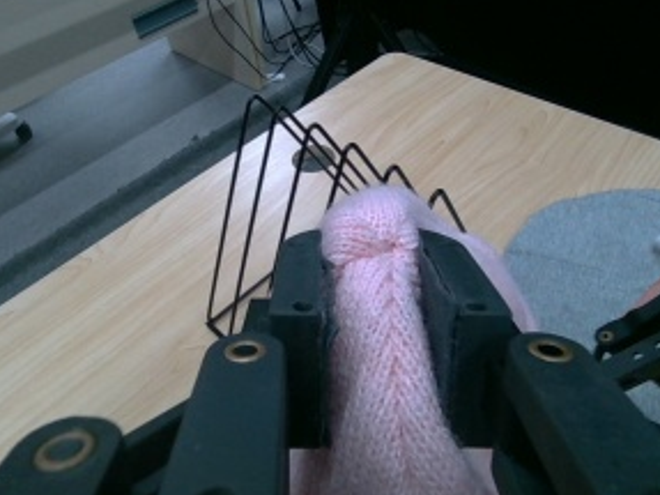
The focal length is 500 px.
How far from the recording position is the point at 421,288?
9.5 centimetres

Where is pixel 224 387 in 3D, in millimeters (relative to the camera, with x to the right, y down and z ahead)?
(-13, 18, 63)

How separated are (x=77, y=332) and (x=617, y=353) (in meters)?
0.410

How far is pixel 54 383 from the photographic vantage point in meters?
0.401

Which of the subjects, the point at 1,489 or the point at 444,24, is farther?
the point at 444,24

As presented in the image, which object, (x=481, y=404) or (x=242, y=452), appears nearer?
(x=242, y=452)

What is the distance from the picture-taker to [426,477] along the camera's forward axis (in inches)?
3.10

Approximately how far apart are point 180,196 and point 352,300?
0.485 meters

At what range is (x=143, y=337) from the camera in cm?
42.5

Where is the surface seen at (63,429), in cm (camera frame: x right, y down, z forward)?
(-3.2, 2.2, 5.9)

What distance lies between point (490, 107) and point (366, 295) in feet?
1.875

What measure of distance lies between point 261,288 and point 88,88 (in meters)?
1.816

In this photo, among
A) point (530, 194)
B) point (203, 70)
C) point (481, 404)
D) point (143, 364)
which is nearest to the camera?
point (481, 404)

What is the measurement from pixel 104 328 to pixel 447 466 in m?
0.418

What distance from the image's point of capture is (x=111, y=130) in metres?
1.688

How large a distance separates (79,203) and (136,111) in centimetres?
47.0

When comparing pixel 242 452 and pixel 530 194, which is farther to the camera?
pixel 530 194

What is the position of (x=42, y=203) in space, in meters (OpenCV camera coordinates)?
(-0.863, -0.131, 1.462)

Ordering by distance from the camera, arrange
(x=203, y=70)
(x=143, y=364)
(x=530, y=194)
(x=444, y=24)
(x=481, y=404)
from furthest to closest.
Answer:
1. (x=203, y=70)
2. (x=444, y=24)
3. (x=530, y=194)
4. (x=143, y=364)
5. (x=481, y=404)

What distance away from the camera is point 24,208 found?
1454mm

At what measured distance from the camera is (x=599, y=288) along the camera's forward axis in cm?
41.5

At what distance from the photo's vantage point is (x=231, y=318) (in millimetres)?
427

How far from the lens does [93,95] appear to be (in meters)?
1.856
